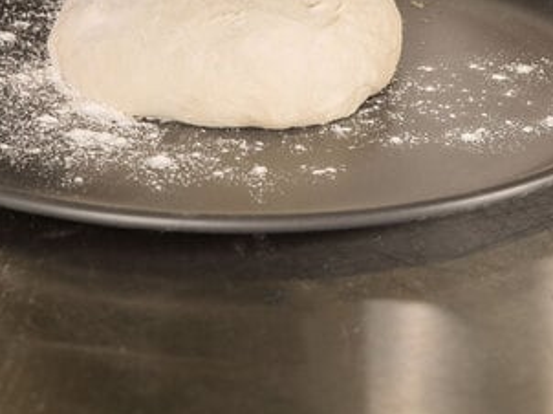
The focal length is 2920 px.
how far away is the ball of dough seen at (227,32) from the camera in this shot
109.2 centimetres.
